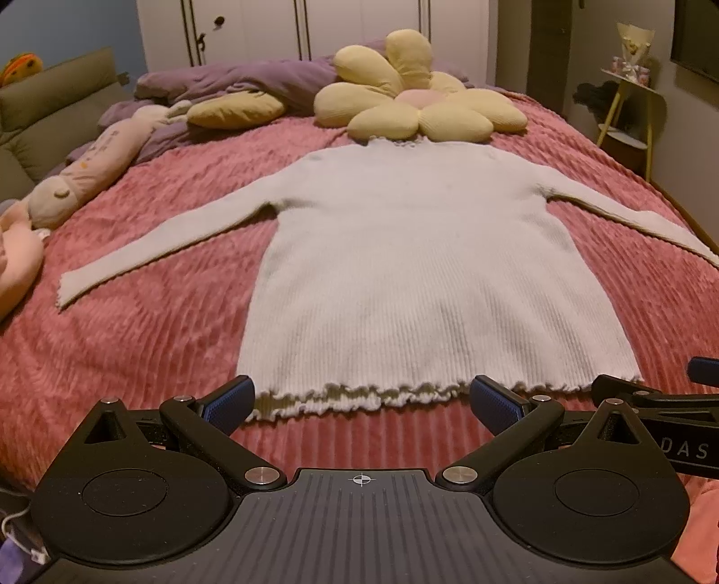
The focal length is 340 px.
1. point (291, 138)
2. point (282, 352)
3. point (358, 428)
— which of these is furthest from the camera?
point (291, 138)

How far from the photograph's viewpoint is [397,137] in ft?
2.05

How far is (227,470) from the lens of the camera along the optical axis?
0.06 m

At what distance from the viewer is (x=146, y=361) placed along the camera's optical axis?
29.1cm

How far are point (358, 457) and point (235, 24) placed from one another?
251.5 cm

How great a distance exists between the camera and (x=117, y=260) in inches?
16.31

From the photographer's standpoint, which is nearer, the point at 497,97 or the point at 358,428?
the point at 358,428

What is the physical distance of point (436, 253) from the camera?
0.36m

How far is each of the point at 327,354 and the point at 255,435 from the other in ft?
0.29

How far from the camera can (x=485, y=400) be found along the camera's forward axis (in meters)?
0.13

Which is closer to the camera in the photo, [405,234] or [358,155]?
[405,234]

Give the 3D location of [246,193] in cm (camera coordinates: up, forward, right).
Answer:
(17.0, 51.4, -18.7)

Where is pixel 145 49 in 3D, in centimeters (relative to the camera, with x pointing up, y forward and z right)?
(184.2, 158.3, -159.6)

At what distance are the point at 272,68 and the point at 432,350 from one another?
965 millimetres

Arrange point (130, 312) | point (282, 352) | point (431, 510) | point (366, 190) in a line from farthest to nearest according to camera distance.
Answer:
point (366, 190), point (130, 312), point (282, 352), point (431, 510)

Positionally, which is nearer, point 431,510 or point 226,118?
point 431,510

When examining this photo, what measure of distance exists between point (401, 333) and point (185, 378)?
208mm

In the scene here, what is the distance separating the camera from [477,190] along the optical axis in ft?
1.54

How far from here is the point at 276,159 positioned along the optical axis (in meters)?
0.63

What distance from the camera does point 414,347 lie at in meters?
0.27

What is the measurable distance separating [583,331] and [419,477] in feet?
0.93

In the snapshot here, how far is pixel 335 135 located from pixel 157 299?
1.752ft

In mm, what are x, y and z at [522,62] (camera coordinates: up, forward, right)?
(2767, 2898, 1909)
